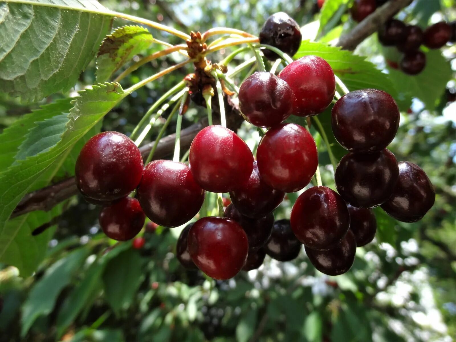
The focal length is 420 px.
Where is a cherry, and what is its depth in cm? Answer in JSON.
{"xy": [287, 157], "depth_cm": 11.1}
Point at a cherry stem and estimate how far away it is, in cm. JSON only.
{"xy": [150, 59], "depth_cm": 15.6}
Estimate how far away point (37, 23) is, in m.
0.14
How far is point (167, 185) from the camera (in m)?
0.12
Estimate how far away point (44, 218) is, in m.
0.17
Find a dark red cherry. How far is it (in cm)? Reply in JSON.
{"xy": [108, 167], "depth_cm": 11.6}
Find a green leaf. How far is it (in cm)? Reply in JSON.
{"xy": [50, 288], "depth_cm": 31.4}
